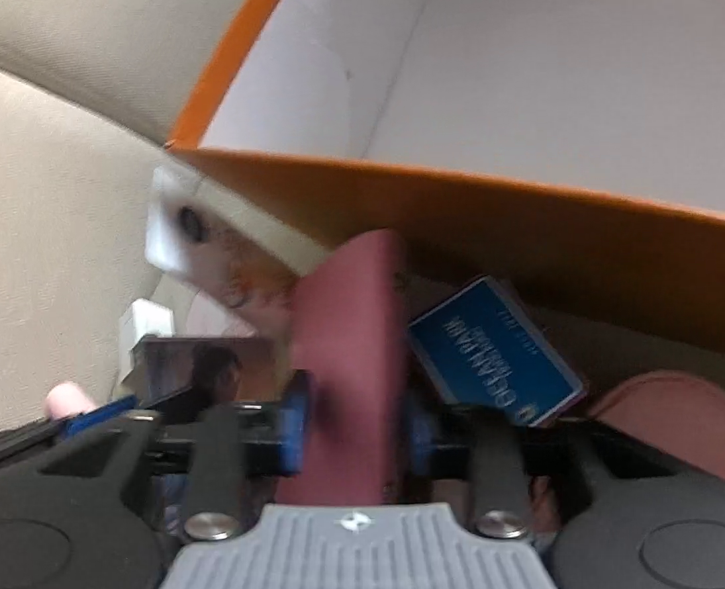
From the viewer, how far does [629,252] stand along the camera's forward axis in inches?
4.49

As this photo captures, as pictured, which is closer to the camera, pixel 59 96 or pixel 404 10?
pixel 404 10

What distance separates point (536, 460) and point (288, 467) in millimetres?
47

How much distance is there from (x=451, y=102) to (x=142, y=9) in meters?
0.33

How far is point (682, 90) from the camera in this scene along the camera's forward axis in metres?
0.19

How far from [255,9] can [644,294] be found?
0.19 m

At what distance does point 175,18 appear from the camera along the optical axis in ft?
1.31

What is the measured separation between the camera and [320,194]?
0.548 feet

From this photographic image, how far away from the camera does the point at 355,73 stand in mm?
252

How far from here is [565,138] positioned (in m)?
0.22

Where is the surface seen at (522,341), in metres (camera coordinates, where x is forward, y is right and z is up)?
(0.148, 0.050, -0.015)

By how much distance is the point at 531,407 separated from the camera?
137 millimetres

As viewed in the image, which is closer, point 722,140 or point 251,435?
point 251,435

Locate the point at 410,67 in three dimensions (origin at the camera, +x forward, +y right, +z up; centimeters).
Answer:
(28.0, 3.0, 14.0)

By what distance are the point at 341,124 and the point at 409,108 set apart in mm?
45

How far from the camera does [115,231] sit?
1.239 feet

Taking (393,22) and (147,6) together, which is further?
(147,6)

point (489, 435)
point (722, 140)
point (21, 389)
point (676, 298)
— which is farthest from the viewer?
point (21, 389)

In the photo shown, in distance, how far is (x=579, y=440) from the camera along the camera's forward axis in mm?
76

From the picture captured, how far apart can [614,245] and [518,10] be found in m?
0.21

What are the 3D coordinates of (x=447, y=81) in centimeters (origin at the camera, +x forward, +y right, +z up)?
(26.3, 4.9, 12.3)

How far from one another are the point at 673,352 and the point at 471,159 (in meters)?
0.14

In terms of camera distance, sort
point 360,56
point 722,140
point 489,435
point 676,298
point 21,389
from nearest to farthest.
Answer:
point 489,435
point 676,298
point 722,140
point 360,56
point 21,389
